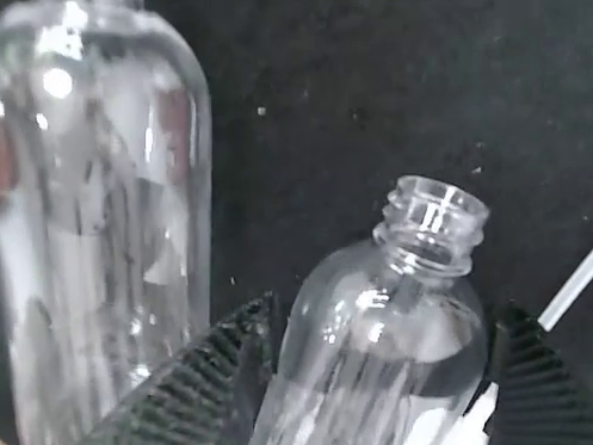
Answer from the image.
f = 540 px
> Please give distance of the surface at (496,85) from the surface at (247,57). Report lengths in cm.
5.2 centimetres.
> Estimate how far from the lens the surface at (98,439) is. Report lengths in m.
0.091 metres.
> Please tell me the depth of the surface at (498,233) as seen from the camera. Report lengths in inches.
4.8 inches.
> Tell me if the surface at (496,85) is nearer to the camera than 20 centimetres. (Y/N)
Y.
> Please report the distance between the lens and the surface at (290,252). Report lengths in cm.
13.1 centimetres.
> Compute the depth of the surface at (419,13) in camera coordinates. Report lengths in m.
0.108 metres.
